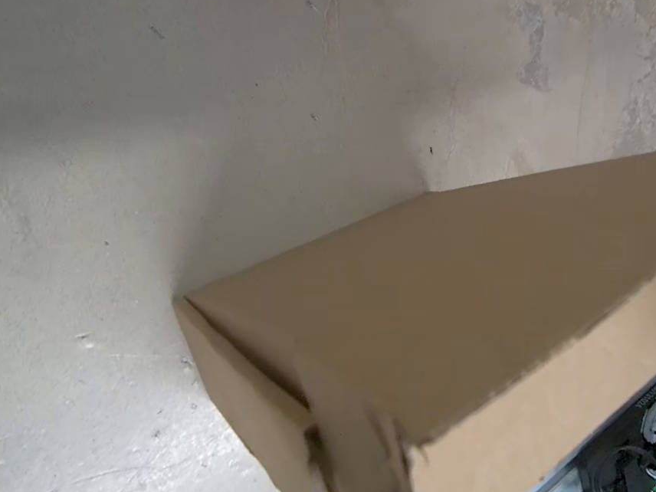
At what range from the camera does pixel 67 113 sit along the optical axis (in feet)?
0.747

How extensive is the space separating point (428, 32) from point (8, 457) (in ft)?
0.914

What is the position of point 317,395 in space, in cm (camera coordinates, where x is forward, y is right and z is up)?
(10.9, -0.1, -2.9)

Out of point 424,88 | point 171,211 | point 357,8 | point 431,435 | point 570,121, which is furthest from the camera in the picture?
point 570,121

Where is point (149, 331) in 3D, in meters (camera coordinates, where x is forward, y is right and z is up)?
(0.244, -0.077, -0.035)

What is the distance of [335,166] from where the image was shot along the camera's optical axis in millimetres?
276

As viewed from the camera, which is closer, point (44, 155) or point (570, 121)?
point (44, 155)

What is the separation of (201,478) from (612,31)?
1.293ft

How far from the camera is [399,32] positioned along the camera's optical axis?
0.289 meters

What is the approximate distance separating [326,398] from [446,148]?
23.1cm

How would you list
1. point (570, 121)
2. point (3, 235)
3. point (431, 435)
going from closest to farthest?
point (431, 435), point (3, 235), point (570, 121)

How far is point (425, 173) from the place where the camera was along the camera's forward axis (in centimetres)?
30.0

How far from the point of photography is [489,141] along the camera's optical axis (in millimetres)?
319

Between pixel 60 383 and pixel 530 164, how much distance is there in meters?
0.288

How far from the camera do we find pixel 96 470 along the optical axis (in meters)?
0.238

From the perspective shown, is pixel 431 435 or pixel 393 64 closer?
pixel 431 435

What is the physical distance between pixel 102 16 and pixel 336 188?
12.4 cm

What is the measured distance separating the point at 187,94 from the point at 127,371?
0.388 ft

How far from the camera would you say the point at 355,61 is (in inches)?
10.97

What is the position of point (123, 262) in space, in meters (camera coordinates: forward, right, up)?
(0.239, -0.086, -0.006)

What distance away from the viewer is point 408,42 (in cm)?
29.2

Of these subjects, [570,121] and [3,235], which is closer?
[3,235]

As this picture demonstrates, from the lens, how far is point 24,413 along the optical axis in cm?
22.7
